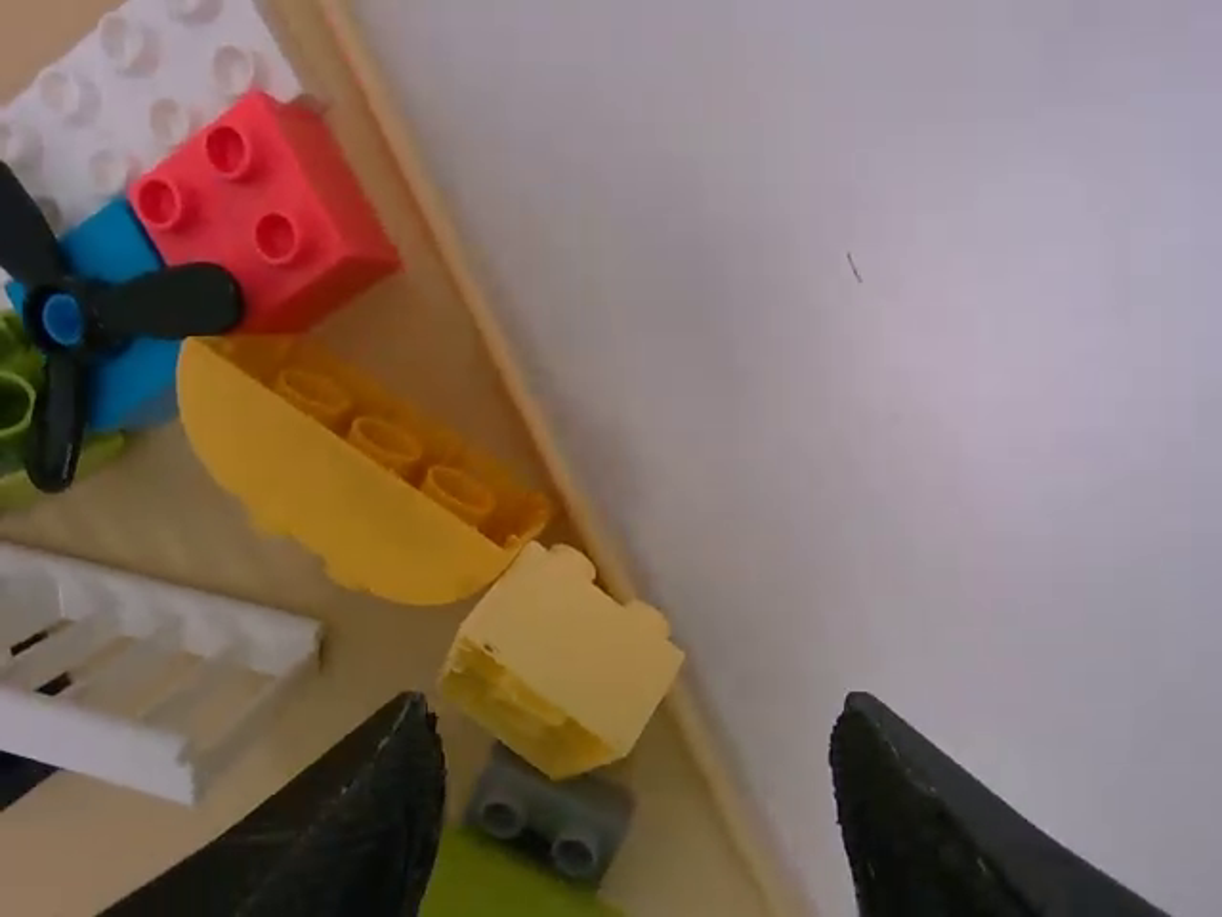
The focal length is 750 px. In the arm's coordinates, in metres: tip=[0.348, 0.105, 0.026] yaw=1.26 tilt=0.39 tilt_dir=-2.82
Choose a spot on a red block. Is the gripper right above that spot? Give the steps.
Red block: pixel (270, 213)
Going straight down, the gripper lands at: (672, 651)
Offset right in the picture ≈ -0.066 m
Offset up in the picture ≈ 0.072 m
Picture right, in the arm's axes = (cos(yaw), sin(yaw)) = (cos(1.26), sin(1.26)) = (0.306, 0.952)
Picture up, in the arm's axes = (-sin(yaw), cos(yaw)) = (-0.952, 0.306)
Move = offset right × picture right + offset up × picture up = -0.066 × (0.306, 0.952) + 0.072 × (-0.952, 0.306) = (-0.089, -0.041) m
Target = tip + move = (0.348, 0.105) + (-0.089, -0.041) = (0.259, 0.064) m
Distance to move = √((-0.089)² + (-0.041)²) = 0.098 m
Lined up (within 0.02 m)? 0.098 ≥ 0.02, so no
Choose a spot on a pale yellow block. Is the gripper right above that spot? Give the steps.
Pale yellow block: pixel (569, 660)
Going straight down, the gripper lands at: (672, 651)
Offset right in the picture ≈ -0.015 m
Offset up in the picture ≈ 0.000 m
Picture right, in the arm's axes = (cos(yaw), sin(yaw)) = (cos(1.26), sin(1.26)) = (0.306, 0.952)
Picture up, in the arm's axes = (-sin(yaw), cos(yaw)) = (-0.952, 0.306)
Move = offset right × picture right + offset up × picture up = -0.015 × (0.306, 0.952) + 0.000 × (-0.952, 0.306) = (-0.005, -0.014) m
Target = tip + move = (0.348, 0.105) + (-0.005, -0.014) = (0.343, 0.091) m
Distance to move = √((-0.005)² + (-0.014)²) = 0.015 m
Lined up (within 0.02 m)? 0.015 < 0.02, so yes
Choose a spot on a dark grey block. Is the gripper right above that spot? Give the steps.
Dark grey block: pixel (548, 812)
Going straight down, the gripper lands at: (672, 651)
Offset right in the picture ≈ -0.025 m
Offset up in the picture ≈ -0.039 m
Picture right, in the arm's axes = (cos(yaw), sin(yaw)) = (cos(1.26), sin(1.26)) = (0.306, 0.952)
Picture up, in the arm's axes = (-sin(yaw), cos(yaw)) = (-0.952, 0.306)
Move = offset right × picture right + offset up × picture up = -0.025 × (0.306, 0.952) + (-0.039) × (-0.952, 0.306) = (0.029, -0.036) m
Target = tip + move = (0.348, 0.105) + (0.029, -0.036) = (0.377, 0.069) m
Distance to move = √(0.029² + (-0.036)²) = 0.046 m
Lined up (within 0.02 m)? 0.046 ≥ 0.02, so no
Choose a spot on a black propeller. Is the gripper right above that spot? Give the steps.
Black propeller: pixel (144, 308)
Going straight down, the gripper lands at: (672, 651)
Offset right in the picture ≈ -0.090 m
Offset up in the picture ≈ 0.057 m
Picture right, in the arm's axes = (cos(yaw), sin(yaw)) = (cos(1.26), sin(1.26)) = (0.306, 0.952)
Picture up, in the arm's axes = (-sin(yaw), cos(yaw)) = (-0.952, 0.306)
Move = offset right × picture right + offset up × picture up = -0.090 × (0.306, 0.952) + 0.057 × (-0.952, 0.306) = (-0.082, -0.068) m
Target = tip + move = (0.348, 0.105) + (-0.082, -0.068) = (0.266, 0.037) m
Distance to move = √((-0.082)² + (-0.068)²) = 0.107 m
Lined up (within 0.02 m)? 0.107 ≥ 0.02, so no
